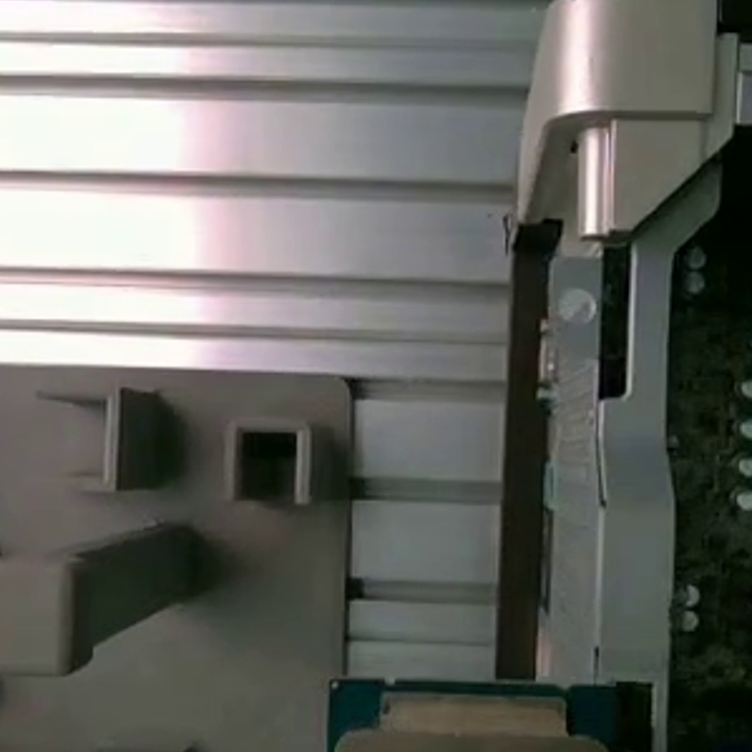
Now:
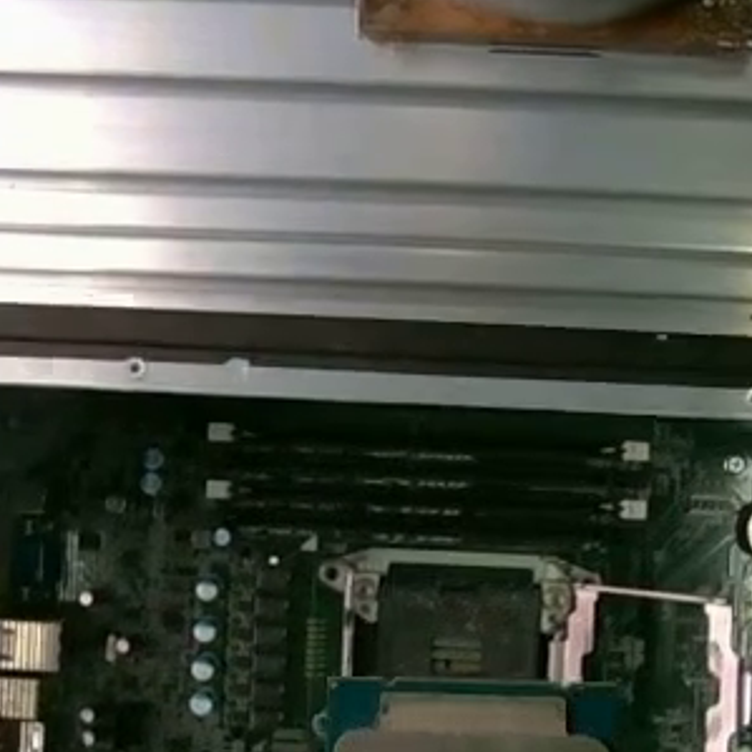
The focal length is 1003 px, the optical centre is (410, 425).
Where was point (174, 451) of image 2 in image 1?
[712, 251]
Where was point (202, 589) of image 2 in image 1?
[747, 387]
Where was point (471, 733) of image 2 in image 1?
moved
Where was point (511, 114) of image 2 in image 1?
out of view
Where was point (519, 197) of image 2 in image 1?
out of view
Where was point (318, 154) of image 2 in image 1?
out of view
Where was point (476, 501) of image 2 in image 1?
out of view
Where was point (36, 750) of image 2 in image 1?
hidden
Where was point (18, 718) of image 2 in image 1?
hidden
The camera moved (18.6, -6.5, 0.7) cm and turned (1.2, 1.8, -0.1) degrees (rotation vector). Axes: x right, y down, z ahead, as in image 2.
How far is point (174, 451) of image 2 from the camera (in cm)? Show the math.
Match in image 1: (712, 251)
Lens distortion: small
Corrected for the turn = (712, 251) rotated by (-1.2, -1.8, 0.1) degrees = (677, 275)
Shift in x = 677 - 174 = 503 px
Pixels from centre = 677 - 410 = 267 px
Depth = (focal length * move right - pixels from centre * move ahead) / shift = (1003 * 18.6 - 267 * 0.7) / 503 = (18655.8 - 186.9) / 503 = 18468.9 / 503 = 36.7 cm
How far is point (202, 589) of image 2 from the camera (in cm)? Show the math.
Match in image 1: (747, 387)
Lens distortion: small
Corrected for the turn = (747, 387) rotated by (-1.2, -1.8, 0.1) degrees = (712, 409)
Shift in x = 712 - 202 = 510 px
Pixels from centre = 712 - 410 = 302 px
Depth = (focal length * move right - pixels from centre * move ahead) / shift = (1003 * 18.6 - 302 * 0.7) / 510 = (18655.8 - 211.4) / 510 = 18444.4 / 510 = 36.2 cm
